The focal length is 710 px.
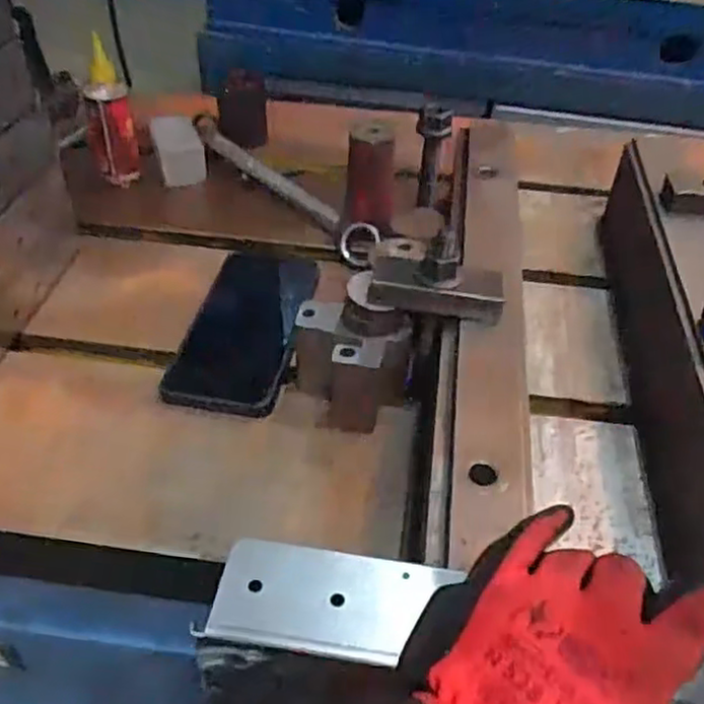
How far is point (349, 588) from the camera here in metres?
0.30

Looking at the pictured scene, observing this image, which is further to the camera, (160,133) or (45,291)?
(160,133)

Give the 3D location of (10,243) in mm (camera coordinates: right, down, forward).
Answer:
(-238, -75, 497)

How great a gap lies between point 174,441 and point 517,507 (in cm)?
23.4

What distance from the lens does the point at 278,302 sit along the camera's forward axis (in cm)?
54.3

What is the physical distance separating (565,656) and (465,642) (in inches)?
1.40

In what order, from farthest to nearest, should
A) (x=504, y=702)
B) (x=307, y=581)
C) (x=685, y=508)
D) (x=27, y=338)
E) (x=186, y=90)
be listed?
(x=186, y=90) → (x=27, y=338) → (x=685, y=508) → (x=307, y=581) → (x=504, y=702)

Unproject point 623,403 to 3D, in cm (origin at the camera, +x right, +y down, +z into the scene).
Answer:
(19.0, 3.6, 49.7)

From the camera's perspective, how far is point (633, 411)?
0.49 meters

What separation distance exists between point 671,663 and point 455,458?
0.14m

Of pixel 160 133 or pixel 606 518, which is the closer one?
pixel 606 518

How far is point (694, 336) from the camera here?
43.0 centimetres

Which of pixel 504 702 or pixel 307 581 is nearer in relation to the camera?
pixel 504 702

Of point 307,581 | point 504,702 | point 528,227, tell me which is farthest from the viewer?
point 528,227

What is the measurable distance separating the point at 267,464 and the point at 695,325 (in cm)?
27.9

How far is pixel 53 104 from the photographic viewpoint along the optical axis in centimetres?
82.1

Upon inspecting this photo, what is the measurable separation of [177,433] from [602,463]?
0.28 m

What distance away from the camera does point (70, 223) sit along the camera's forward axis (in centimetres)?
57.0

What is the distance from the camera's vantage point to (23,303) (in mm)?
533

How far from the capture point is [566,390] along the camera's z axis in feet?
1.66

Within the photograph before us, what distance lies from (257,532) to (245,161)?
39.2cm

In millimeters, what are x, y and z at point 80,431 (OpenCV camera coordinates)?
(-175, 51, 460)

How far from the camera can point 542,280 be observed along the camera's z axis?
0.60 m
